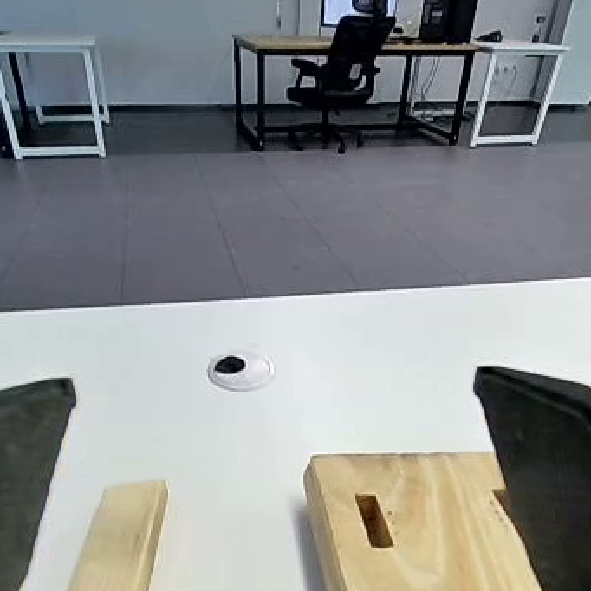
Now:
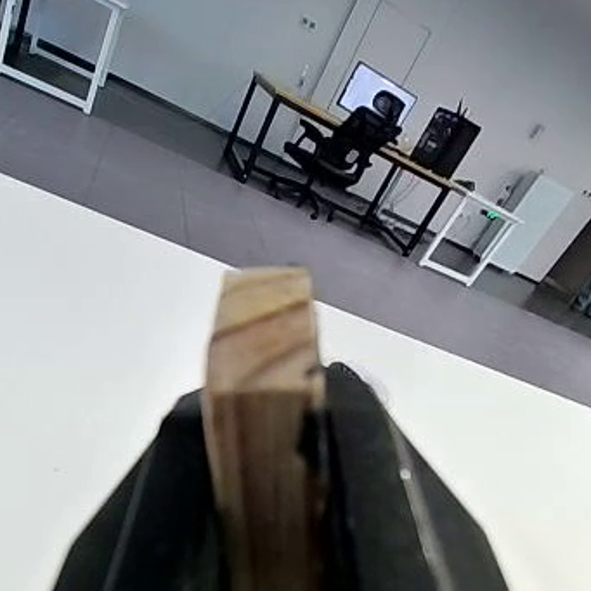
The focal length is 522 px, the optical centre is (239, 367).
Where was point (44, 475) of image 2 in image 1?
out of view
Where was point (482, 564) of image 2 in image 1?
on the gripper
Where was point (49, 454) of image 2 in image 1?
out of view
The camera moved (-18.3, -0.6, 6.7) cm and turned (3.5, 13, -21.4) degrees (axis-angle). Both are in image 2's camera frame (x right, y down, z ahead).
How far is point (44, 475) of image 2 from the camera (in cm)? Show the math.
In image 1: out of view, so can't triangulate
Depth by eye ~ 21.5 cm
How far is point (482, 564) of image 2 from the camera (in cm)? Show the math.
In image 1: it moves with the camera, so can't triangulate
Depth by eye ~ 5.7 cm
